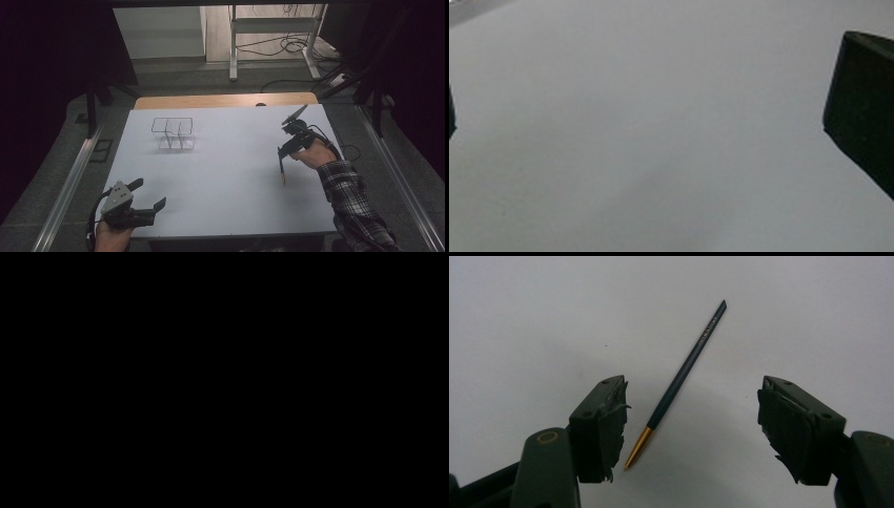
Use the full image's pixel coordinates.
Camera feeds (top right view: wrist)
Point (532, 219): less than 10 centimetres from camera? nope
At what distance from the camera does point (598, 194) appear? 20.6 centimetres
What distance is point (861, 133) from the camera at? 9.0 centimetres
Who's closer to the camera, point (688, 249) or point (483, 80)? point (688, 249)
